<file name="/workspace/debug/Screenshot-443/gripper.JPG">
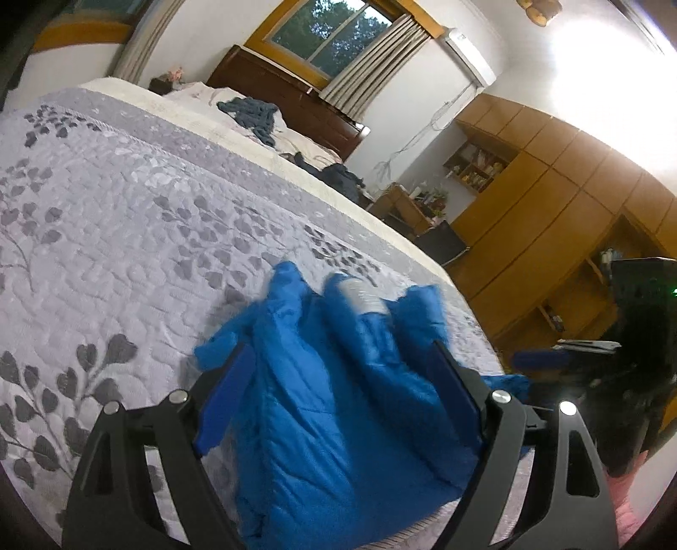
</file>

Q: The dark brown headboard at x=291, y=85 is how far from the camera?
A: 2.07m
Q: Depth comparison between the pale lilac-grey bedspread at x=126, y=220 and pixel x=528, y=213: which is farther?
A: pixel x=528, y=213
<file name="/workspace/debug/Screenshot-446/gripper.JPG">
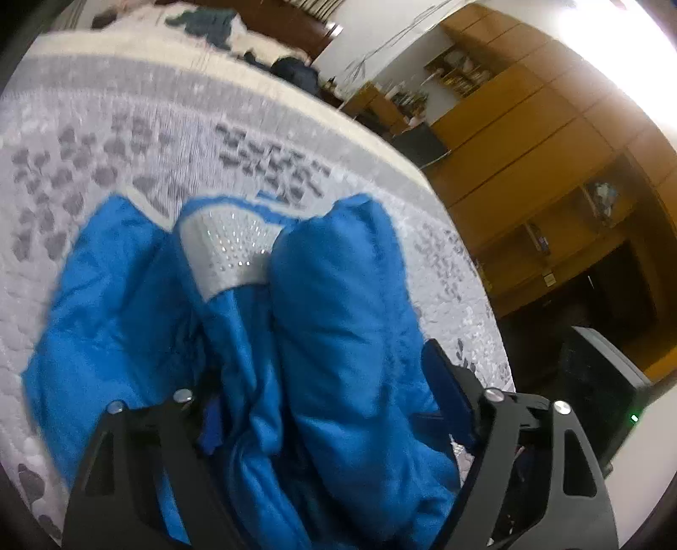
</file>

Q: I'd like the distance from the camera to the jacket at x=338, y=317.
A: 0.11m
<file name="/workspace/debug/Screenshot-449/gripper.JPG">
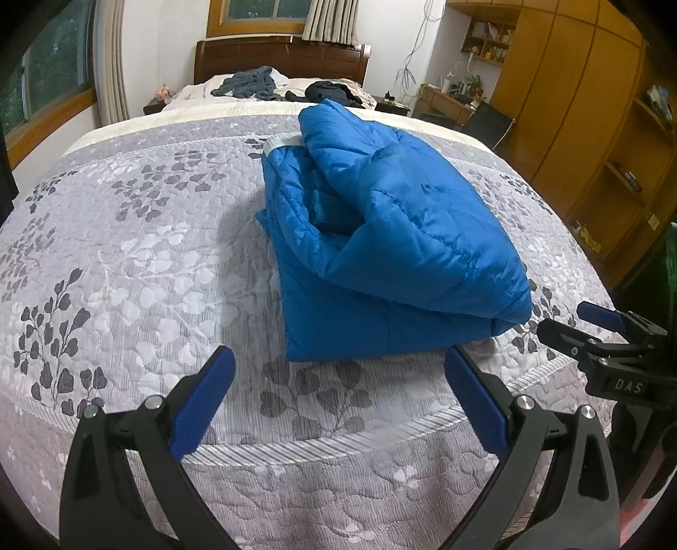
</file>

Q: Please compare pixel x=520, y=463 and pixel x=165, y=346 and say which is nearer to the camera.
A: pixel x=520, y=463
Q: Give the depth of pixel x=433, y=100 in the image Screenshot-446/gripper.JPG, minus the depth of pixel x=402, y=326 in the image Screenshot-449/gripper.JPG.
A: 2.14m
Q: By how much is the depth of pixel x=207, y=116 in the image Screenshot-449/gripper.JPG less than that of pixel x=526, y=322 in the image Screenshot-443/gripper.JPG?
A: 1.06m
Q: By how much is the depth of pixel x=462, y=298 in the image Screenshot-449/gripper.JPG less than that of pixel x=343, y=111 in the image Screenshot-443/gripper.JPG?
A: 2.22m
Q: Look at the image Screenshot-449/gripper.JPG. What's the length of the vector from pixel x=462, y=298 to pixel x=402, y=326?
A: 0.06m
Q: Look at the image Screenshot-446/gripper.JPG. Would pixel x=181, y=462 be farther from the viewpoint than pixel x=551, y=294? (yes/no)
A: no
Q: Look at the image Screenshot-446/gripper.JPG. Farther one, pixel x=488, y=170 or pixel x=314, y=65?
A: pixel x=314, y=65
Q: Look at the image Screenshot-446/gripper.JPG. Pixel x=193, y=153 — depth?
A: 0.22m
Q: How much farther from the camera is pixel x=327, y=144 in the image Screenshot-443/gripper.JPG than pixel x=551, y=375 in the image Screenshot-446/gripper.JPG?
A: 1.07m
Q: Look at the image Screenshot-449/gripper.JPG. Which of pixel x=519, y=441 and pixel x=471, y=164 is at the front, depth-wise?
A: pixel x=519, y=441
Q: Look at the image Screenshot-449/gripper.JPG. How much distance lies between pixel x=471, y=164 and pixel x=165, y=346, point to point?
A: 0.81m
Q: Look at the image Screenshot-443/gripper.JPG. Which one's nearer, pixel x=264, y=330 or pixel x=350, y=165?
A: pixel x=264, y=330
